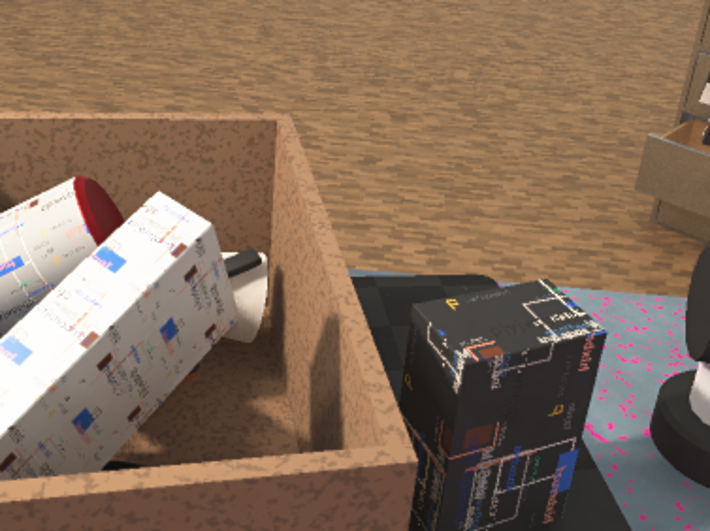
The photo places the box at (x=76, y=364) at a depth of 41.4 centimetres.
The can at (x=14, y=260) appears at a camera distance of 57.1 centimetres.
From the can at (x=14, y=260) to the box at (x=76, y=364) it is 18.2 centimetres.
